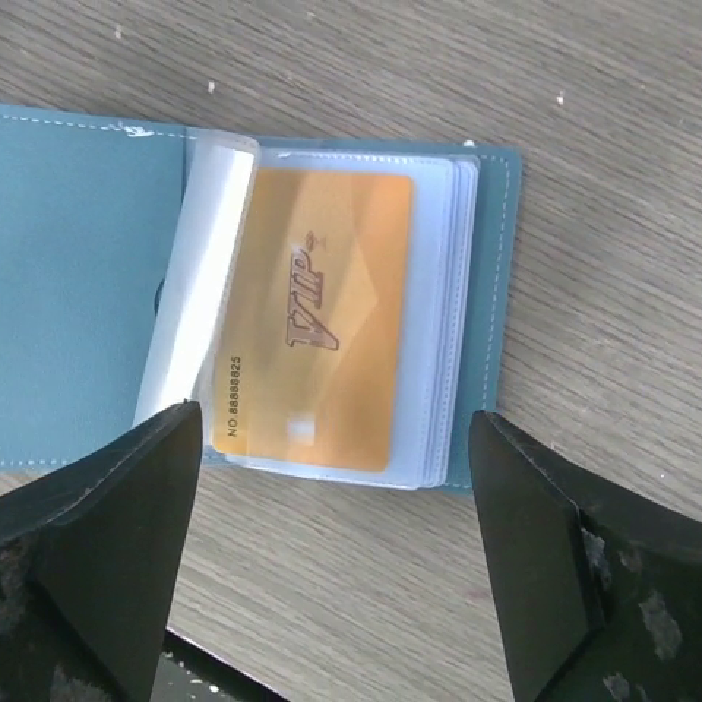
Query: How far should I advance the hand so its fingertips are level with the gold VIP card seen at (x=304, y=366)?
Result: around 0.031 m
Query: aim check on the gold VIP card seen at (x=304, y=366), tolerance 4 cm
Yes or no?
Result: yes
